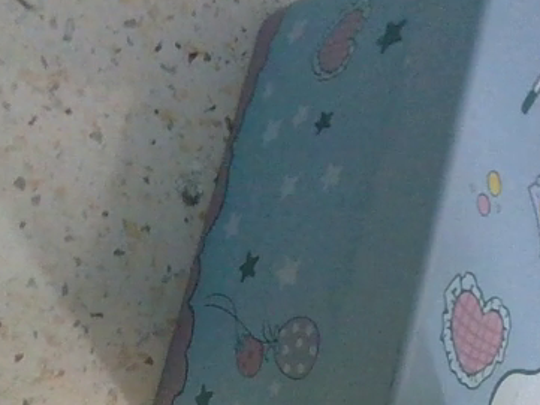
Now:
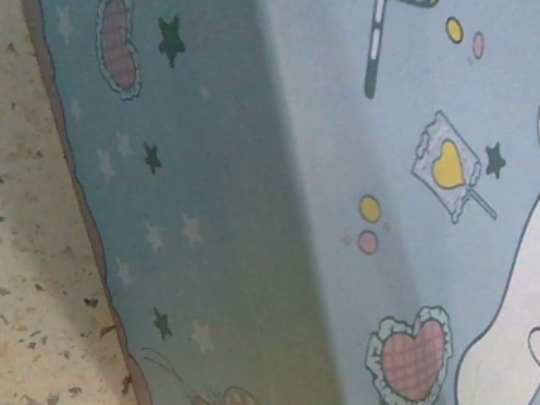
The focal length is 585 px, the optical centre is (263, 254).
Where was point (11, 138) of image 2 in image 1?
[34, 364]
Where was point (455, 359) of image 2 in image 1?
moved
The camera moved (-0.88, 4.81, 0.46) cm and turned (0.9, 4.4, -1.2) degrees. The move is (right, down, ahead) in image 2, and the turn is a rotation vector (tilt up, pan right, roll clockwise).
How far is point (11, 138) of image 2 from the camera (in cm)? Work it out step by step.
Same point in image 1: (34, 364)
Lens distortion: small
Corrected for the turn = (34, 364) rotated by (-0.9, -4.4, 1.2) degrees = (-23, 372)
Parallax in y = 372 - 138 = 234 px
Pixels from centre = 372 - 254 = 118 px
Depth = (focal length * move down - pixels from centre * move ahead) / parallax = (585 * 4.81 - 118 * 0.46) / 234 = (2813.85 - 54.28) / 234 = 2759.57 / 234 = 11.8 cm
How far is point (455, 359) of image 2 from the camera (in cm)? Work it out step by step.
Same point in image 1: it moved, so can't triangulate
Depth ≈ 8.8 cm
